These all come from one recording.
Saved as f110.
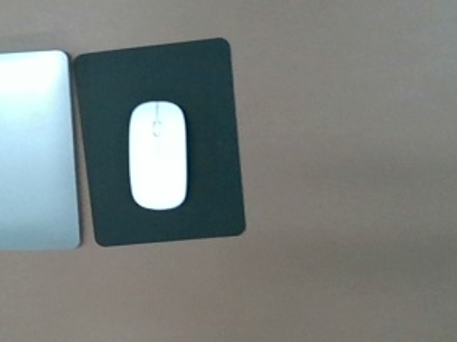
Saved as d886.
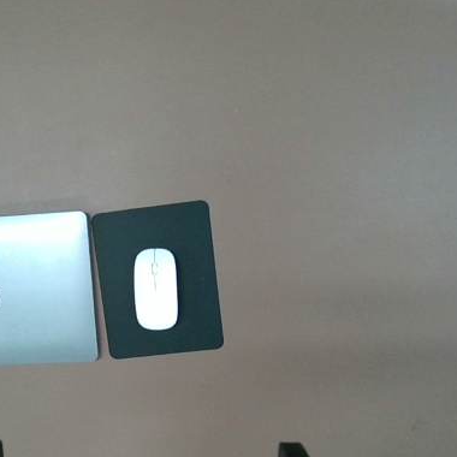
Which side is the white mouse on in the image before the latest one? left
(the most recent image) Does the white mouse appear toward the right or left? left
